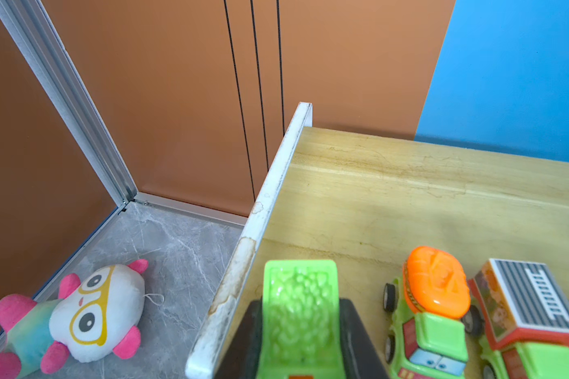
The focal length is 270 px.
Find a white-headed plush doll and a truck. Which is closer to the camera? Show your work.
White-headed plush doll: pixel (83, 325), depth ~ 38.1 cm
Truck: pixel (425, 298), depth ~ 11.7 cm
Depths: 11.7 < 38.1
Closer to the camera: truck
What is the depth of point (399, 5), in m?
0.309
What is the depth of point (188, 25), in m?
0.392
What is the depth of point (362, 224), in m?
0.186
